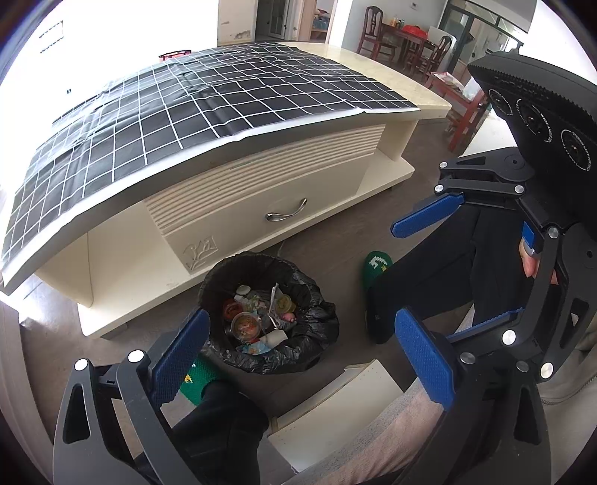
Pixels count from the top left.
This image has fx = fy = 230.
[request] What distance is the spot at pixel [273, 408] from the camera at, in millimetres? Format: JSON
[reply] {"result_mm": 452}
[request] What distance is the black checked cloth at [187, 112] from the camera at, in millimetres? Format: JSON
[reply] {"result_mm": 274}
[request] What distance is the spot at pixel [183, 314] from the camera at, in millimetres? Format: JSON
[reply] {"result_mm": 540}
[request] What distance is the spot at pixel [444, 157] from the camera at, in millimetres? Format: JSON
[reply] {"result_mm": 1208}
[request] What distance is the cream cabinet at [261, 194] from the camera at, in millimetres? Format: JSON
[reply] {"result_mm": 434}
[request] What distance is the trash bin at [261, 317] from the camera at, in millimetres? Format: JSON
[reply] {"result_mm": 541}
